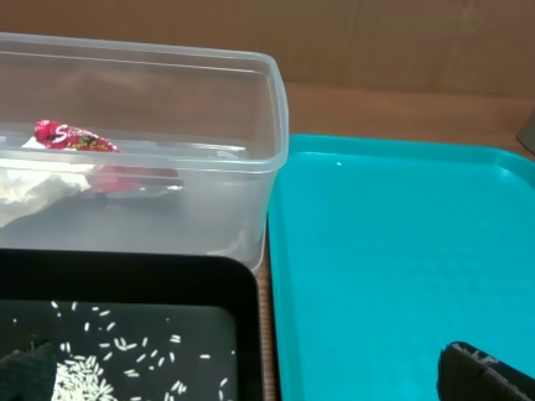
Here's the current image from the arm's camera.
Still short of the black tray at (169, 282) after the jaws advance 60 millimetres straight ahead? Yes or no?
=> yes
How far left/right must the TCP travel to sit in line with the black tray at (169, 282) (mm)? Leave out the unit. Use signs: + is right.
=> -52
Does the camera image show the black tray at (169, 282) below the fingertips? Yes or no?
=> no
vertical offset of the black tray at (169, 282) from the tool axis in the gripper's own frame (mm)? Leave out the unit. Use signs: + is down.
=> 83
